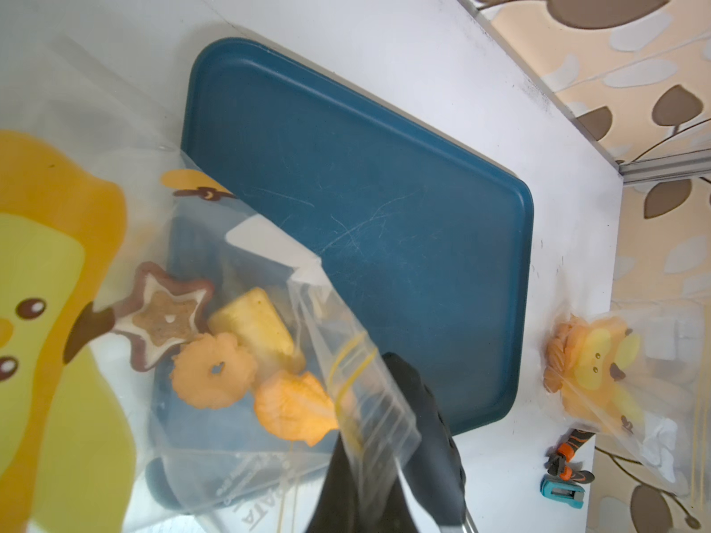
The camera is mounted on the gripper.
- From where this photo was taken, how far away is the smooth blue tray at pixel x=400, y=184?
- Approximately 0.257 m
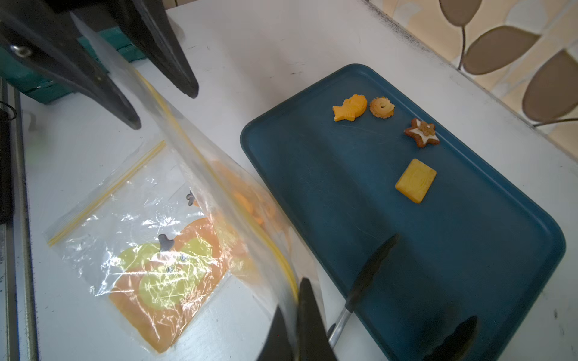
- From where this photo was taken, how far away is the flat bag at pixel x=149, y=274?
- Approximately 0.238 m
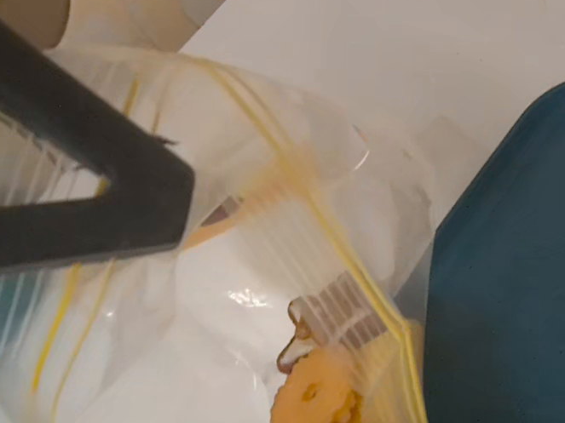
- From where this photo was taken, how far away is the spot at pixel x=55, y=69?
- Approximately 0.105 m
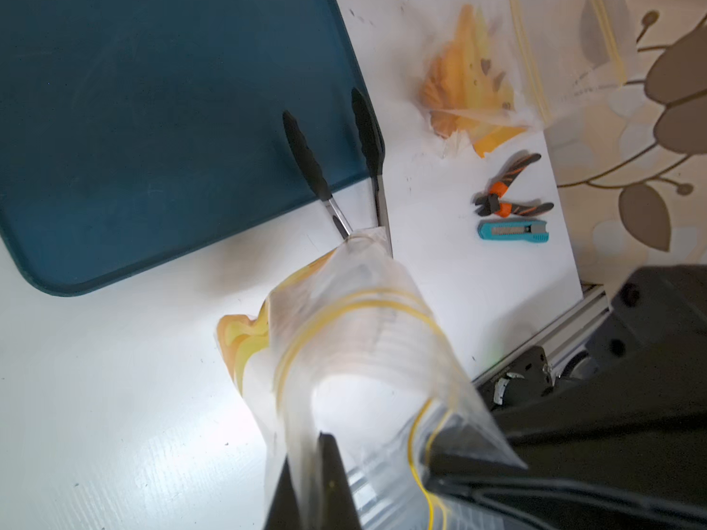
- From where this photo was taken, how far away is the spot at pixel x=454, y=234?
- Approximately 0.466 m
